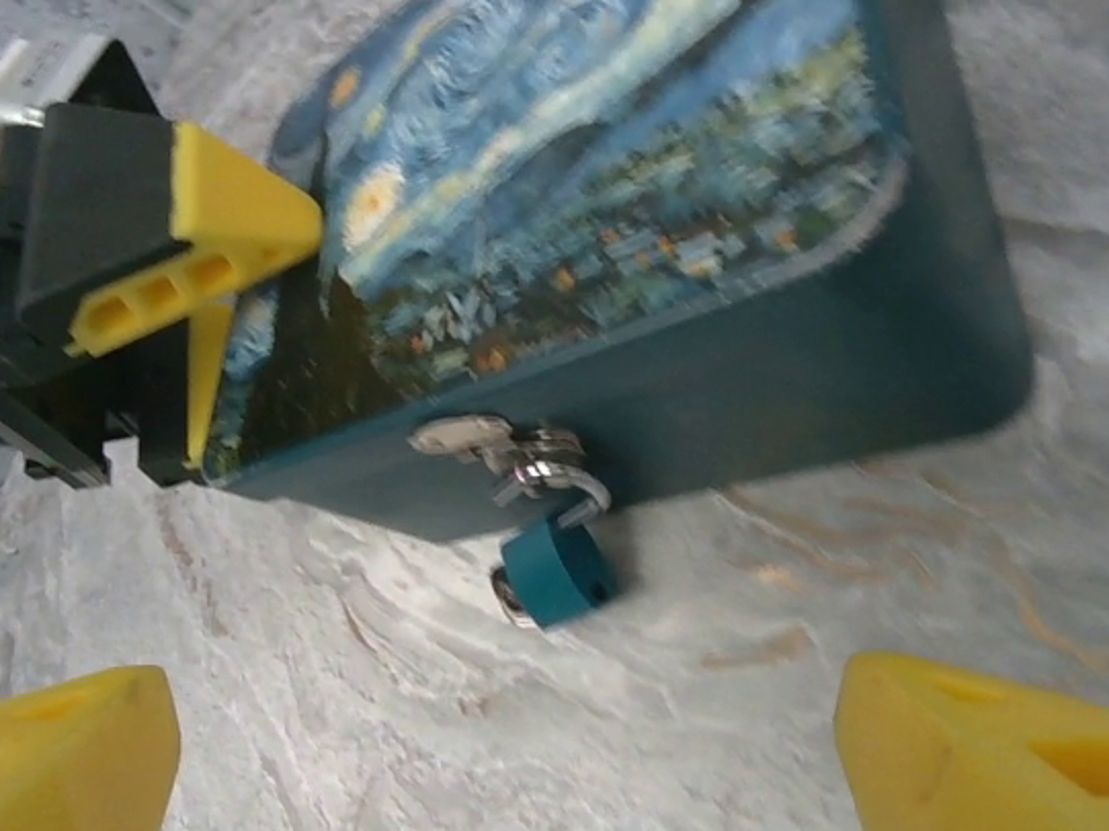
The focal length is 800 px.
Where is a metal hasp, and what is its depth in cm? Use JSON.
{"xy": [490, 440], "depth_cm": 15.1}
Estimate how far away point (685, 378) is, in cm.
12.9
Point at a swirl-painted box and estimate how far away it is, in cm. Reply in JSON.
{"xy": [659, 171], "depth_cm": 12.5}
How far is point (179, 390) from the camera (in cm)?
24.8
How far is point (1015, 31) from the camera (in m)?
0.171
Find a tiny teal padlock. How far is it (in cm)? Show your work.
Location: (556, 567)
Endpoints: (527, 526), (572, 618)
Size in the image = √((572 − 527)² + (618 − 526)²) = 102 px
Actual size ≈ 2.3 cm
Depth = focal length × actual size / size in the image = 800 × 2.3 / 102 = 18.0 cm
